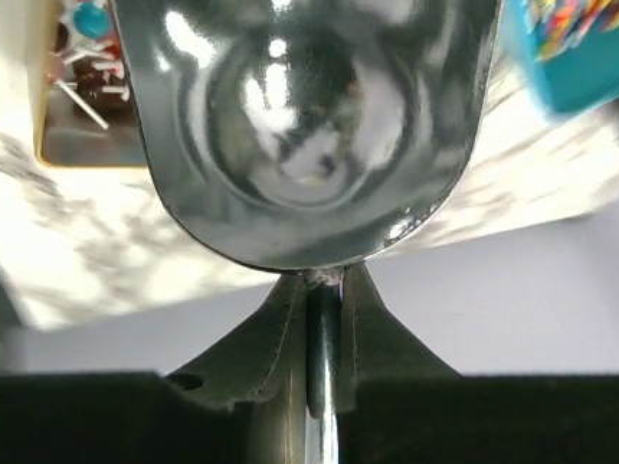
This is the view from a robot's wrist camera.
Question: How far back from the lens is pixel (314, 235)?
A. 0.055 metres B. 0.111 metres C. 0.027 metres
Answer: B

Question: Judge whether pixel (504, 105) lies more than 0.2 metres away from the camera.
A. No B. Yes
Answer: B

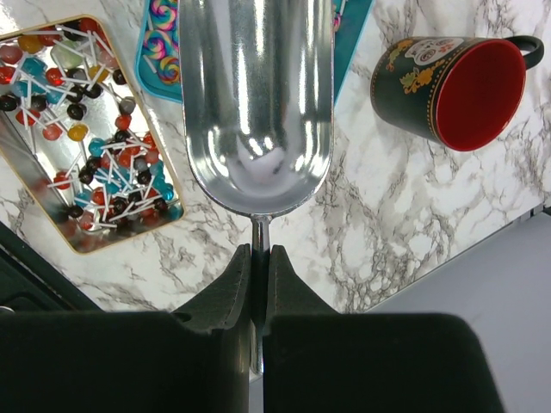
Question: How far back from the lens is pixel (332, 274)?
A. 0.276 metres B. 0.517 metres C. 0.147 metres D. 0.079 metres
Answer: B

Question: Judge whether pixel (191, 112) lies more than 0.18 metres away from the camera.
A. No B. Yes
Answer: A

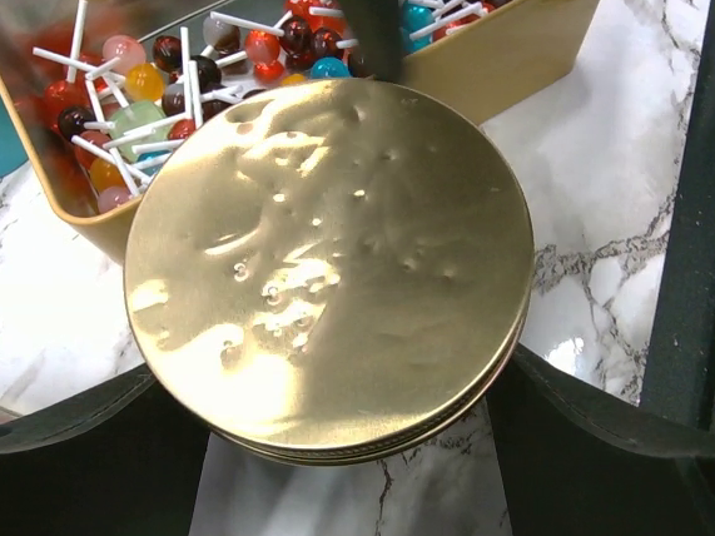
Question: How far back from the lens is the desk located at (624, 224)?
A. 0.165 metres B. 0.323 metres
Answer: A

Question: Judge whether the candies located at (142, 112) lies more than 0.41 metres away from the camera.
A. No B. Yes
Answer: A

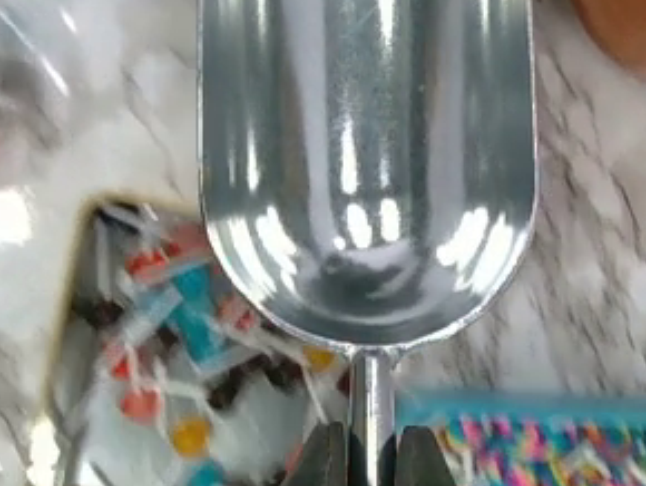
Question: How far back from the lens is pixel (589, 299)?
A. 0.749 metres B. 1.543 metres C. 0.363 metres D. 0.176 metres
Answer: C

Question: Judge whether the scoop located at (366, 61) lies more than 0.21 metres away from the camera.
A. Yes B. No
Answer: B

